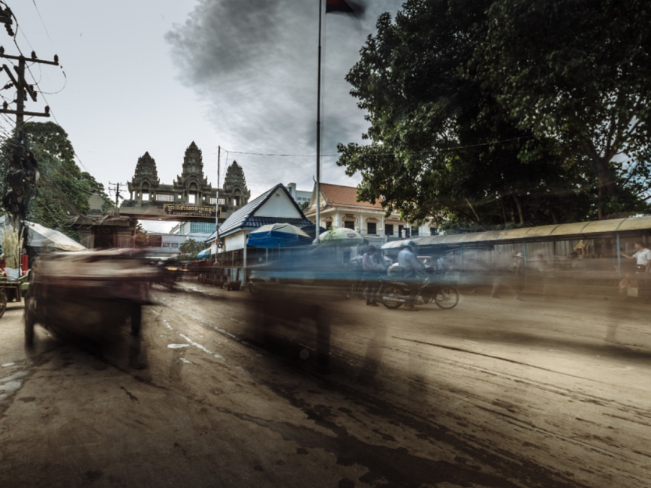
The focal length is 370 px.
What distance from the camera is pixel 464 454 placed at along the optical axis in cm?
248

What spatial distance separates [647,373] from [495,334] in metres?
2.35

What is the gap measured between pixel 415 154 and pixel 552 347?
10.9 metres

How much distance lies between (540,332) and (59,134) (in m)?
49.9

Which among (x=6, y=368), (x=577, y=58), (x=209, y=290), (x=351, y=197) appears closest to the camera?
(x=6, y=368)

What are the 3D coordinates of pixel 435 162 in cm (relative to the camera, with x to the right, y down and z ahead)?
(478, -356, 1638)

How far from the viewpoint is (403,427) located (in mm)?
2866

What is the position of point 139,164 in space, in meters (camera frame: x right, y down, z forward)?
(-30.70, -13.04, 60.13)

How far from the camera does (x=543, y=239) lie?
14096 millimetres

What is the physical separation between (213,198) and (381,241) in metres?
42.3

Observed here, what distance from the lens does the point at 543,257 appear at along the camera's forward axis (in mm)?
13754

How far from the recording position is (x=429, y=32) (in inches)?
584

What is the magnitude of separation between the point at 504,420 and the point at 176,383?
3128 mm

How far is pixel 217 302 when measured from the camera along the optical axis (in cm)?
1015

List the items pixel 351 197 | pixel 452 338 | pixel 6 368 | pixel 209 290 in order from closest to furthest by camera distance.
pixel 6 368 < pixel 452 338 < pixel 209 290 < pixel 351 197

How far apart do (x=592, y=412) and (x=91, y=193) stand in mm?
42222

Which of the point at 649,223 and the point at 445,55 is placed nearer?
the point at 649,223

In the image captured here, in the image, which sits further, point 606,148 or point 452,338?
point 606,148

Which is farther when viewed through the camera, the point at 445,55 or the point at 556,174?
the point at 556,174

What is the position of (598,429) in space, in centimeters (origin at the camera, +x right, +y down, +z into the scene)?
(209, 142, 291)

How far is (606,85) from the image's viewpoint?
1082 cm

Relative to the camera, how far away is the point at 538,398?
359cm

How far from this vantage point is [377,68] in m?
16.5
